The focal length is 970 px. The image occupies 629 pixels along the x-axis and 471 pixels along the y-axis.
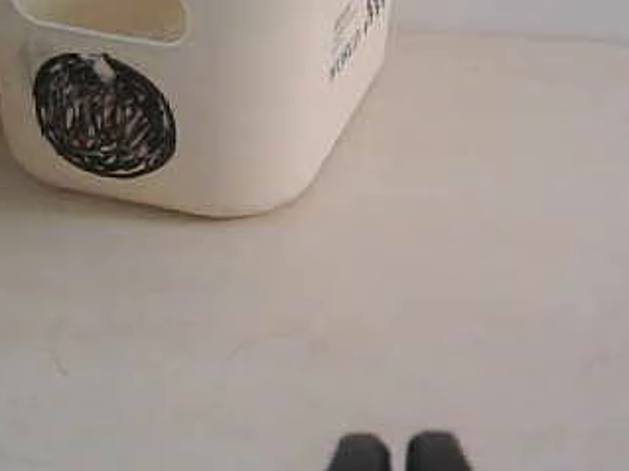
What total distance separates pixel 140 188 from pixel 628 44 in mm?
367

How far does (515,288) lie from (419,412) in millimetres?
92

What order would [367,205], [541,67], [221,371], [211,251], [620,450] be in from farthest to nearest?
[541,67], [367,205], [211,251], [221,371], [620,450]

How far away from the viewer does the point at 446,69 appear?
614 millimetres

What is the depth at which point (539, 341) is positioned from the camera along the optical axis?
0.402 m

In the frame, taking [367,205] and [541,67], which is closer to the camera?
[367,205]

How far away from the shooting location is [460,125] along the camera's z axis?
55.7 cm

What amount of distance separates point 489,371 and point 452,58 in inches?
11.73

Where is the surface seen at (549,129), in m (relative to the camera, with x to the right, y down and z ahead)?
(0.136, -0.062, 0.555)

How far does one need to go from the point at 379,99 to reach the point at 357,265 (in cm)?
16.5

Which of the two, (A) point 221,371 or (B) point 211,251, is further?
(B) point 211,251

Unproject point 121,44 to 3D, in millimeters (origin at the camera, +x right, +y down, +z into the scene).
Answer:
(-80, -80, 418)

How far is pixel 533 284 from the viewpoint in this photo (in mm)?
434

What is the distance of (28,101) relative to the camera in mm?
455

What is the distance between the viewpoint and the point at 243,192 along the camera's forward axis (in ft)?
1.502

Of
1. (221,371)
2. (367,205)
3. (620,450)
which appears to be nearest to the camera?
(620,450)

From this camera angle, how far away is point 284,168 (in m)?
0.461

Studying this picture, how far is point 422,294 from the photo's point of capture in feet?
1.405

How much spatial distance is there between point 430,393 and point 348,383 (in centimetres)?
3.3

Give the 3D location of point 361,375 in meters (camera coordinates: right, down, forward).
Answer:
(0.019, 0.056, 0.385)

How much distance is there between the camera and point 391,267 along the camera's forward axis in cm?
44.4

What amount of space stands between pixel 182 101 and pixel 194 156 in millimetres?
29

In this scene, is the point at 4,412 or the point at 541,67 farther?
the point at 541,67
